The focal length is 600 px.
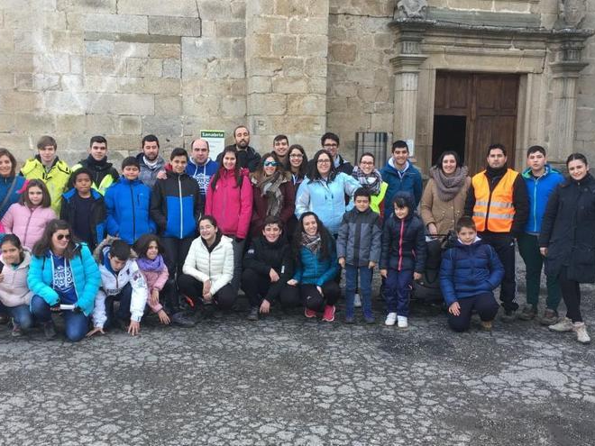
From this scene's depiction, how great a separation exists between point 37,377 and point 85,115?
5064 millimetres

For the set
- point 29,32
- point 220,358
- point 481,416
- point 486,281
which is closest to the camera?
point 481,416

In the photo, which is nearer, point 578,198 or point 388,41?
point 578,198

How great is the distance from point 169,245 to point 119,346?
127cm

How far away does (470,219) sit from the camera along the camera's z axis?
5.34 meters

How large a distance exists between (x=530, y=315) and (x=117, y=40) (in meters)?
6.25

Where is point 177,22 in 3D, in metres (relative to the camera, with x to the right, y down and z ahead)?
(-1.69, -2.81, 8.35)

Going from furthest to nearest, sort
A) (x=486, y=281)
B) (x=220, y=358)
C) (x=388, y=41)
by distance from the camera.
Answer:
(x=388, y=41) → (x=486, y=281) → (x=220, y=358)

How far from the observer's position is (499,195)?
5.47 m

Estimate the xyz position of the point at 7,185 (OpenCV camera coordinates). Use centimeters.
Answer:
(-259, -34, 524)

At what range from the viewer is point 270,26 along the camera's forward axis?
26.6 ft

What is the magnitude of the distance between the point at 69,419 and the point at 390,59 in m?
7.84

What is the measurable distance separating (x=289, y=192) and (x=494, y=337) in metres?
2.23

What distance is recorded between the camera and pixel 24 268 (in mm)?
4752

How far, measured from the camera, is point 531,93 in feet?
34.4

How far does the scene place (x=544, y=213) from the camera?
5.23 meters

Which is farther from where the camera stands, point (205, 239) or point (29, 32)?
point (29, 32)

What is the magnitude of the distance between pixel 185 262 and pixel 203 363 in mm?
1380

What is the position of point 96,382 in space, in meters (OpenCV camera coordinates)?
(-1.33, 1.06, 3.91)

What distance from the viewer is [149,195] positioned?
5.56 metres

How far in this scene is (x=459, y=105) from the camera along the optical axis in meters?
10.4

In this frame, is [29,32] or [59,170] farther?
[29,32]

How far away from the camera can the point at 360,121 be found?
9642 mm
